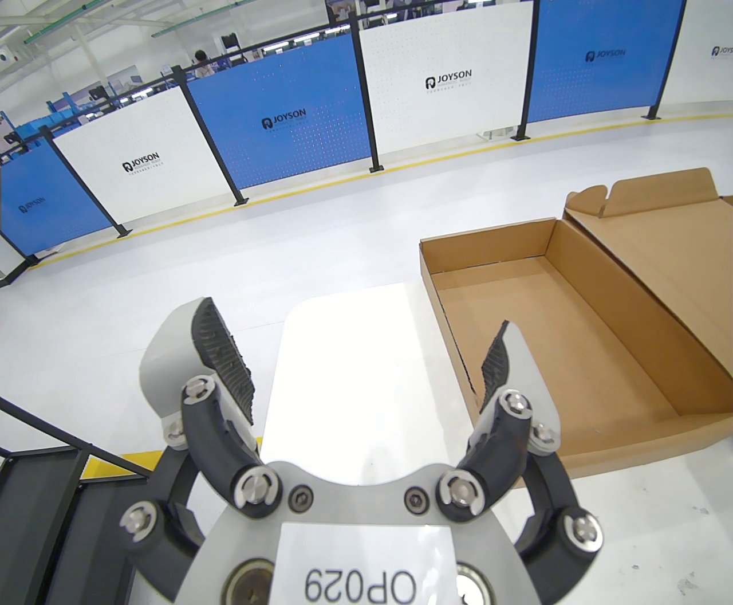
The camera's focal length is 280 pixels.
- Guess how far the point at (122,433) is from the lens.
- 115.6 cm
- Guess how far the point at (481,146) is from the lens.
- 247.9 cm
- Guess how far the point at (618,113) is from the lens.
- 243.8 cm
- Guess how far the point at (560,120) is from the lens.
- 253.2 cm
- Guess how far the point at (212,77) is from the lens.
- 204.8 cm
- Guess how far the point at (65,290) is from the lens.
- 220.7 cm
